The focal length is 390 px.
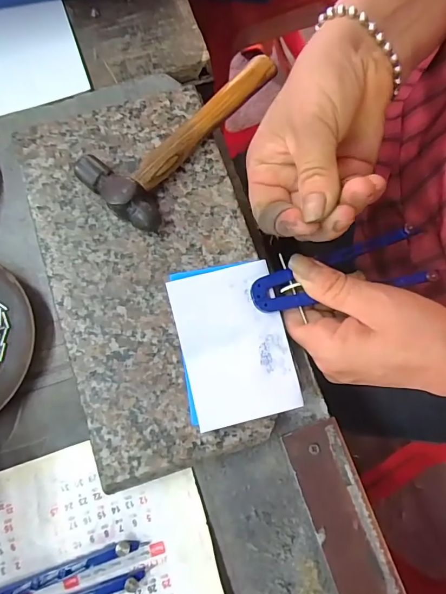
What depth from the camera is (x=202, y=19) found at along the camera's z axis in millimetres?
549

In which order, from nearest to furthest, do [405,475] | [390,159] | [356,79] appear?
1. [356,79]
2. [390,159]
3. [405,475]

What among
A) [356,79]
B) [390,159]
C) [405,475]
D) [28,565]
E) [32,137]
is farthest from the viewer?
[405,475]

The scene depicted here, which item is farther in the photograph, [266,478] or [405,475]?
[405,475]

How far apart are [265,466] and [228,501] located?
3.1 centimetres

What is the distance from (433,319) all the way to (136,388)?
172mm

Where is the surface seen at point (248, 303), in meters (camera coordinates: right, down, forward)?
(0.016, 0.004, 0.249)

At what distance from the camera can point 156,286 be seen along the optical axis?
252 millimetres

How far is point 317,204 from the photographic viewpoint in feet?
0.68

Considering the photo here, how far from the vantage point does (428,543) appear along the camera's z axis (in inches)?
32.94

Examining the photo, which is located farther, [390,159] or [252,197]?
[390,159]

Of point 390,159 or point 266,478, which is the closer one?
point 266,478

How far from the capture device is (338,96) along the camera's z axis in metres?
0.21

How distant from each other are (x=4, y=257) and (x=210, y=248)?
0.15 m

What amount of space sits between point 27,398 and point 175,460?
0.360 feet

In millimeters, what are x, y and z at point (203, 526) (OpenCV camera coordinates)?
(-12, 140, 242)

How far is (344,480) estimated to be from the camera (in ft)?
0.81

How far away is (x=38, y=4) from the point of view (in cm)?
33.1

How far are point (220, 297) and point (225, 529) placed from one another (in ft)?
0.47

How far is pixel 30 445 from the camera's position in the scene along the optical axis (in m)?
0.25

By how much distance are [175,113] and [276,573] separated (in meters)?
0.31

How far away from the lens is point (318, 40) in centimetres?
22.2

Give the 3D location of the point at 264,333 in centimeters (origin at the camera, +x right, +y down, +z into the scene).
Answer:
(2.6, 2.3, 24.6)
